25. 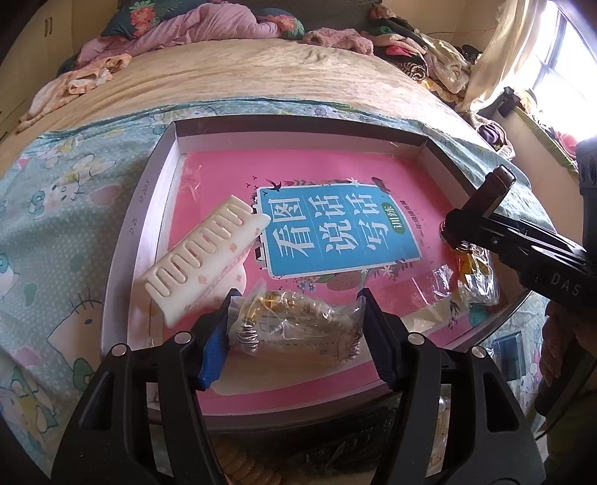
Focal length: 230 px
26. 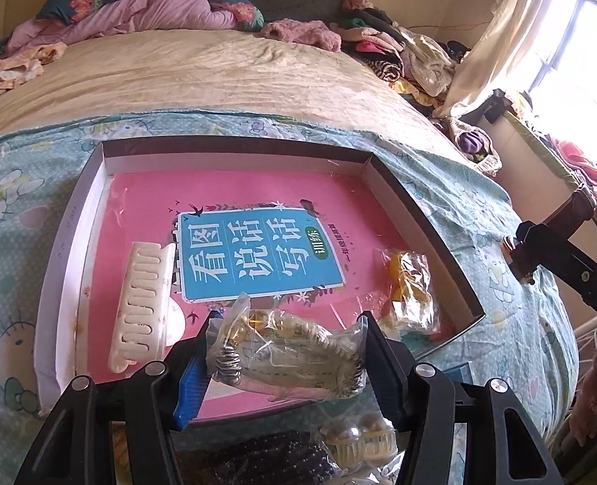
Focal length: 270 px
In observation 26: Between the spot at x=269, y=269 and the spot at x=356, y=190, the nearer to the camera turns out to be the spot at x=269, y=269.
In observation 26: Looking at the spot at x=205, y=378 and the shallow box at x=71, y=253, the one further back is the shallow box at x=71, y=253.
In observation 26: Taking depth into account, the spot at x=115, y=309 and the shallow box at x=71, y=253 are 49mm apart.
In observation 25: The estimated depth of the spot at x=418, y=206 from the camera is 206mm.
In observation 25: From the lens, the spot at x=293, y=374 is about 104mm away.
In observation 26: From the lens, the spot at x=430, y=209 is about 334mm away.
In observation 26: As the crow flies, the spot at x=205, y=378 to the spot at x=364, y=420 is 104mm.
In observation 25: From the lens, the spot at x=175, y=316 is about 83mm away.
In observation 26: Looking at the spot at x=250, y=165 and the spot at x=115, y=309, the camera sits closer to the spot at x=115, y=309.
